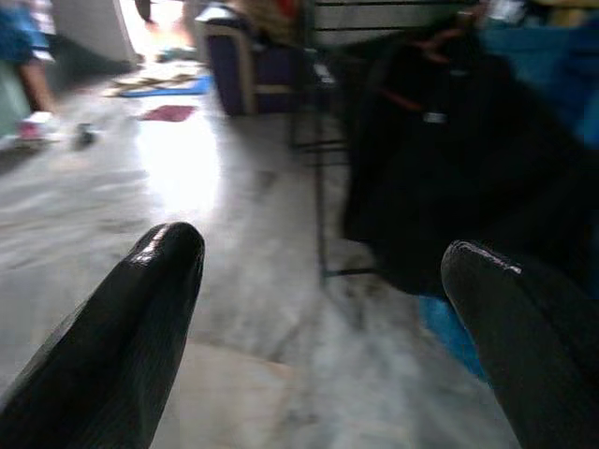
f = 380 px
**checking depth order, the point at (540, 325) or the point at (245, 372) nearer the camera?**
the point at (540, 325)

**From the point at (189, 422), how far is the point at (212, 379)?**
approx. 10.0 centimeters

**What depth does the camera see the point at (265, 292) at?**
approx. 107.9 centimeters

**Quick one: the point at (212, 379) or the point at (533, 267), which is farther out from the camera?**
the point at (212, 379)

